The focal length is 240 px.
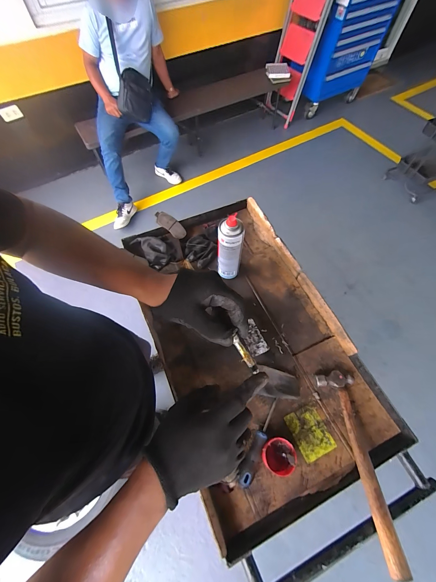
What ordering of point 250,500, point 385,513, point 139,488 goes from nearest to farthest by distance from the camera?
point 139,488 < point 385,513 < point 250,500

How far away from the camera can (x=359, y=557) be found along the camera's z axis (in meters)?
1.007

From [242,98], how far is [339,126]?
923mm

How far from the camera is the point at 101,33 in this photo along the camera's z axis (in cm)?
141.7

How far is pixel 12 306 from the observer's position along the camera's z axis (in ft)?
0.754

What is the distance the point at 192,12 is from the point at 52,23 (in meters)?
0.851

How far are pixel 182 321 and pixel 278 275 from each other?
18.93 inches

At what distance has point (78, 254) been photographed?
1.185 ft

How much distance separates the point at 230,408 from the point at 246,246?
23.00 inches

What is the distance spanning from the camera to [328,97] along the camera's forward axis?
2.166 m

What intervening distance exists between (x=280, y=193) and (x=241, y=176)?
37.6 cm

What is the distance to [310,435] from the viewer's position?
549mm

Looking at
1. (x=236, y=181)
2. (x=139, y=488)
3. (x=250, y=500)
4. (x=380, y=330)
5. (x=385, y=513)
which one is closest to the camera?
(x=139, y=488)

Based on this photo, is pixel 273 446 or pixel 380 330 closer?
pixel 273 446

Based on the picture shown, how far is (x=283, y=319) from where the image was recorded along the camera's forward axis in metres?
0.669

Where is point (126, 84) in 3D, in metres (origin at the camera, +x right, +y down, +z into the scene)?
(-0.570, -1.290, 1.478)

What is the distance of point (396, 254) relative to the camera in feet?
5.767

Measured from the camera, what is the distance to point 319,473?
0.511 metres

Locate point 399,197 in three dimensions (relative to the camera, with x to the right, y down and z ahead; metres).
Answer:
(1.457, -0.749, 1.905)

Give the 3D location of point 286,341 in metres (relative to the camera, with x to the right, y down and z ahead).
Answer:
(0.185, 0.137, 0.642)

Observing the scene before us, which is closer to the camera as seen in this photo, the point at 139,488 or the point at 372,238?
the point at 139,488

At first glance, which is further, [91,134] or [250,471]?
[91,134]

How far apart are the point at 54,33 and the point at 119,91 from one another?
0.458 m
